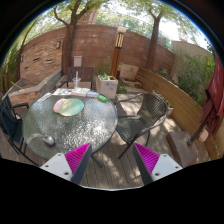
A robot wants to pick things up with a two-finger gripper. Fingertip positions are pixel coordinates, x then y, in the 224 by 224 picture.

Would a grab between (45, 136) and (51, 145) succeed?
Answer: No

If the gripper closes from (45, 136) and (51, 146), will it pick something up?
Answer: No

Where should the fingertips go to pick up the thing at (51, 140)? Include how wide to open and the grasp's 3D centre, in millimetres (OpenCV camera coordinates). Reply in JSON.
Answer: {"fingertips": [[46, 147], [50, 135]], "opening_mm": 79, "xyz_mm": [-339, 156, 350]}

